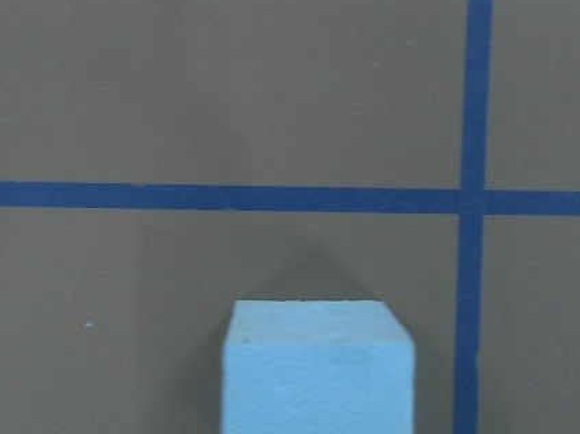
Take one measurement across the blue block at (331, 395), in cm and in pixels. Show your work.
True span ≈ 5.5 cm
Edge pixels: (223, 395), (412, 395)
Apparent span = 412 − 223 = 189 px
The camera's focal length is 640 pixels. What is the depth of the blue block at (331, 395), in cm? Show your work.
Depth = focal length × true span ÷ apparent span = 640 × 5.5 ÷ 189 = 18.6 cm
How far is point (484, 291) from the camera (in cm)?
25.7
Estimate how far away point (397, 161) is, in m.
0.254
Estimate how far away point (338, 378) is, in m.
0.185
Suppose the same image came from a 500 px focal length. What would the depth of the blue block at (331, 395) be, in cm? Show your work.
Depth = focal length × true span ÷ apparent span = 500 × 5.5 ÷ 189 = 14.6 cm
